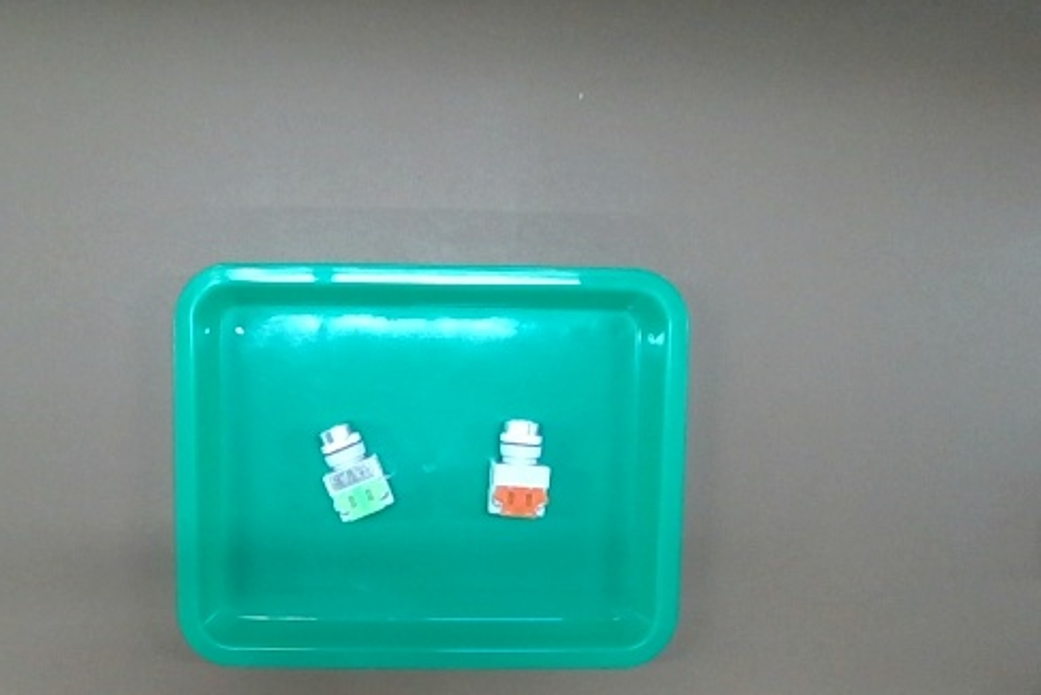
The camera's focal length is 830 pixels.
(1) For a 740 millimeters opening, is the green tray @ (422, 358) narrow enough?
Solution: yes
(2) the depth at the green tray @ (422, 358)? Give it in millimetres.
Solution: approximately 559 millimeters
